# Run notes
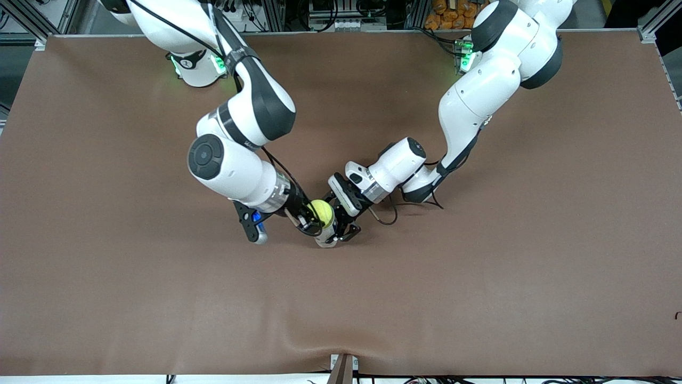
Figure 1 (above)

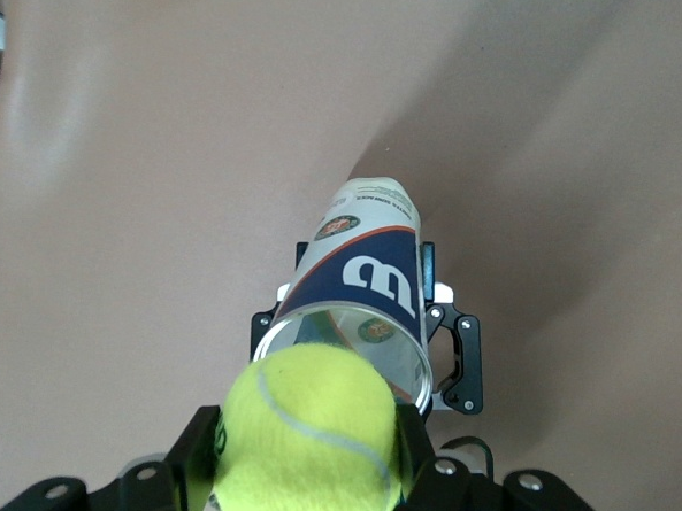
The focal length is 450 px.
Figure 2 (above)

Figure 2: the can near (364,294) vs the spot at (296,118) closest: The can near (364,294).
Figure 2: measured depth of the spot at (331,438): 0.12 metres.
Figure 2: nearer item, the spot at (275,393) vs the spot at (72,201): The spot at (275,393).
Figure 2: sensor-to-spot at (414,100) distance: 0.33 metres.
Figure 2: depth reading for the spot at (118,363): 0.49 metres.
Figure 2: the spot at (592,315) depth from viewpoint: 0.38 metres.
